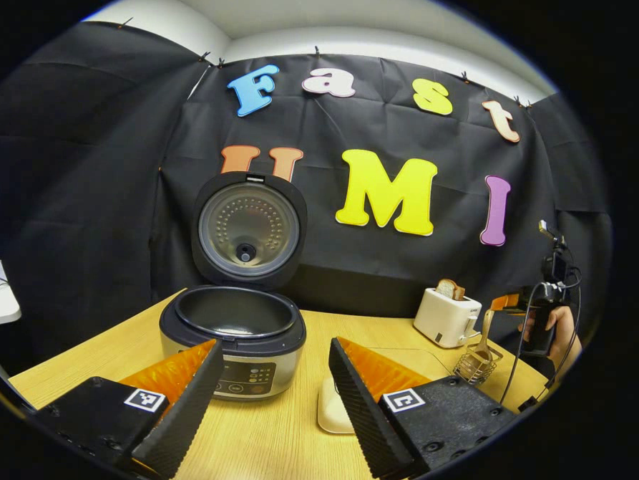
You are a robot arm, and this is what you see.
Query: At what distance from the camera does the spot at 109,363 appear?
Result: 19.5 cm
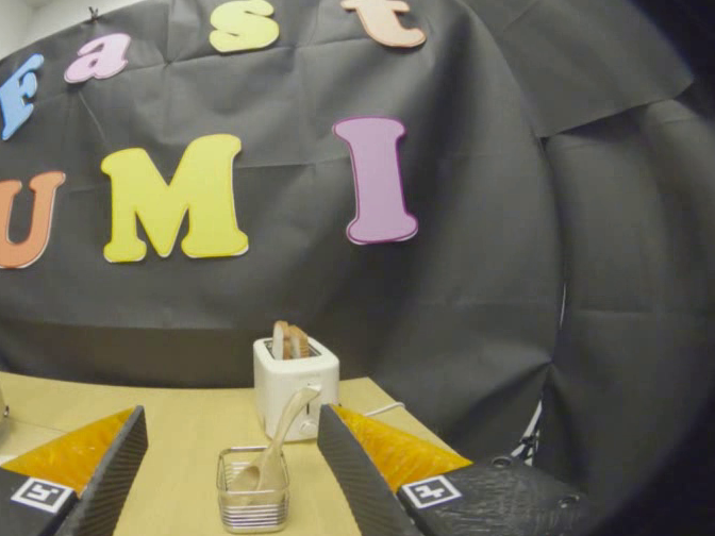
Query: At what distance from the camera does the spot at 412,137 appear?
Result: 74.1 cm
